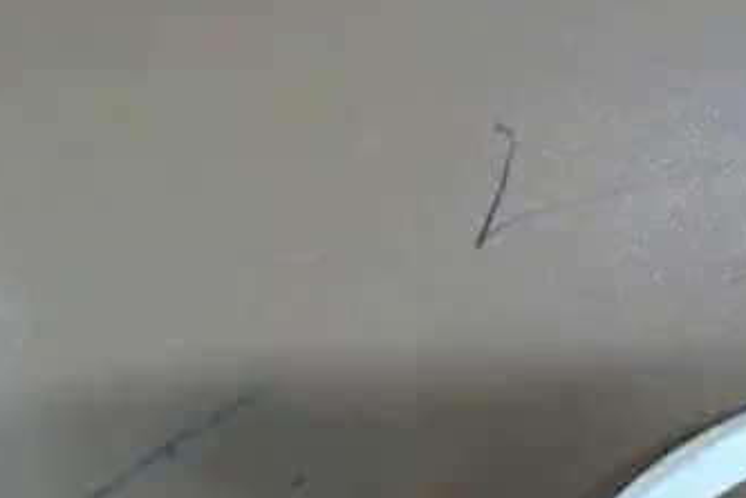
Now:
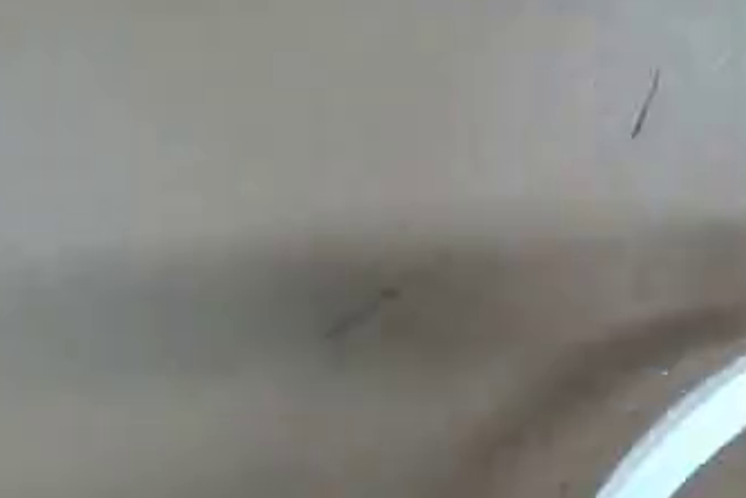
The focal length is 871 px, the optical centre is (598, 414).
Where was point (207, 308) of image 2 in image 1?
out of view
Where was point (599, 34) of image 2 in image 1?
[437, 106]
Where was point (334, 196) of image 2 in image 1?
[80, 319]
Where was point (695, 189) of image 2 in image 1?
[572, 309]
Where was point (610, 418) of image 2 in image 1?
out of view
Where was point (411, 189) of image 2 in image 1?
[183, 310]
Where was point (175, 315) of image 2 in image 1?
out of view
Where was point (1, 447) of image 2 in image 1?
out of view
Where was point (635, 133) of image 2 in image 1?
[487, 234]
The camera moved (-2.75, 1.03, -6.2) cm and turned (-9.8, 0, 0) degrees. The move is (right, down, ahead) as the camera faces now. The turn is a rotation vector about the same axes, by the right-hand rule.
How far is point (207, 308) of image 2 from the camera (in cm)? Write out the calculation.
In image 1: out of view, so can't triangulate
Depth ~ 21.6 cm
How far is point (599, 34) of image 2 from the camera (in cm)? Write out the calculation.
In image 1: (437, 106)
Lens distortion: small
Corrected for the turn = (437, 106) rotated by (9.8, 0, 0) degrees = (424, -74)
Shift in x = 424 - 599 = -175 px
Pixels from centre = 424 - 598 = -174 px
Depth = (focal length * move right - pixels from centre * move ahead) / shift = (871 * (-2.75) - (-174) * (-6.2)) / (-175) = (-2395.25 - 1078.8) / (-175) = -3474.05 / (-175) = 19.9 cm
